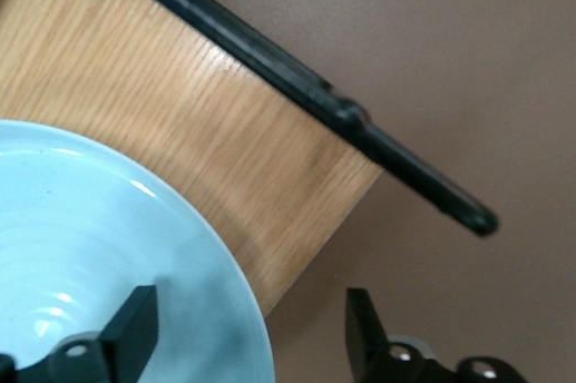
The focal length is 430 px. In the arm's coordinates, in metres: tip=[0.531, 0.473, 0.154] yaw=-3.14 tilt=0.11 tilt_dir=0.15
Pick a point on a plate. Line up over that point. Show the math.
Plate: at (49, 225)
Where the gripper would land: (255, 306)
Error right in the picture ≈ -0.074 m
Error up in the picture ≈ 0.033 m
Picture right, in the arm's axes = (cos(yaw), sin(yaw)) = (cos(-3.14), sin(-3.14)) = (-1.000, -0.002)
Picture up, in the arm's axes = (-sin(yaw), cos(yaw)) = (0.002, -1.000)
Move = error right × picture right + error up × picture up = -0.074 × (-1.000, -0.002) + 0.033 × (0.002, -1.000) = (0.074, -0.033) m
New position = tip + move = (0.531, 0.473) + (0.074, -0.033) = (0.605, 0.440) m
Distance to move = √(0.074² + (-0.033)²) = 0.081 m
Lined up before moving (within 0.02 m)? 0.081 ≥ 0.02, so no
